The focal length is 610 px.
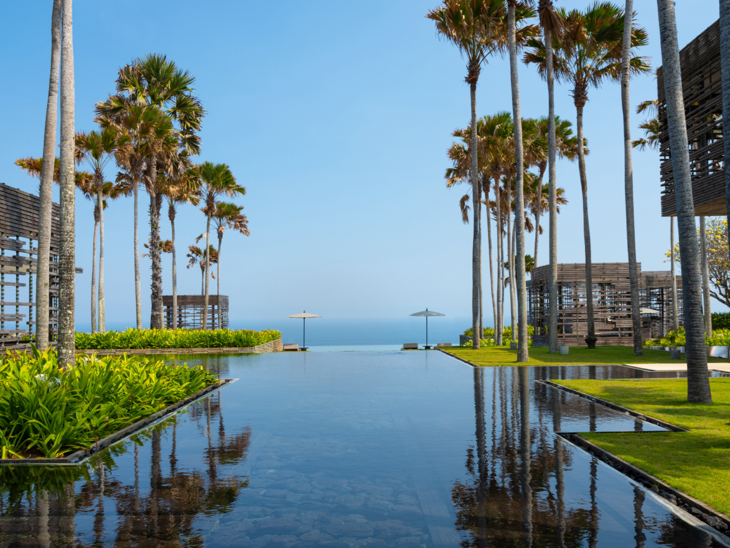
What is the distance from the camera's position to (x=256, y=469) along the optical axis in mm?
7372

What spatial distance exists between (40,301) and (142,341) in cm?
1501

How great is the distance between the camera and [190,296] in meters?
51.5

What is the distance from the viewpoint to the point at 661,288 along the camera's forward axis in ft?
130

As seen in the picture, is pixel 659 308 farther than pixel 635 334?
Yes

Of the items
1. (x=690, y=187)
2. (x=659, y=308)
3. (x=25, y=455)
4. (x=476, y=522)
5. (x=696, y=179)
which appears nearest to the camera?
(x=476, y=522)

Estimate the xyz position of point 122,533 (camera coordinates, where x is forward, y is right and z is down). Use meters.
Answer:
(5.14, -2.07, 2.22)

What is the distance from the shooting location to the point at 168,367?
50.4ft

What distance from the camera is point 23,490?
21.5ft

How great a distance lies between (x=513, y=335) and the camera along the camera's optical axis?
1418 inches

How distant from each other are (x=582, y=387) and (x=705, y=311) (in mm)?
20461

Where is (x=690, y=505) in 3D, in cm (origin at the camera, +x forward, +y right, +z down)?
(593, 317, 226)

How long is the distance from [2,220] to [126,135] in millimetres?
12044

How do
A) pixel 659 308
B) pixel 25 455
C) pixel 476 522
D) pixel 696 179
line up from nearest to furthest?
pixel 476 522, pixel 25 455, pixel 696 179, pixel 659 308

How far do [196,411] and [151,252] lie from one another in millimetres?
22073

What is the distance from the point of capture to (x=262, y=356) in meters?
28.7

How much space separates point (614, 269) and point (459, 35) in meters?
18.1

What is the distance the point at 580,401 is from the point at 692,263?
11.8 feet

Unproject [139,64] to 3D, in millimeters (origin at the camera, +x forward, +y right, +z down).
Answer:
(32357, -12004, -11146)

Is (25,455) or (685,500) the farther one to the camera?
(25,455)

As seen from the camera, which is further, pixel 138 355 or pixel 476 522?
pixel 138 355

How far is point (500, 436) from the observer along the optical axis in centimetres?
919

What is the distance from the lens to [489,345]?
37453 millimetres
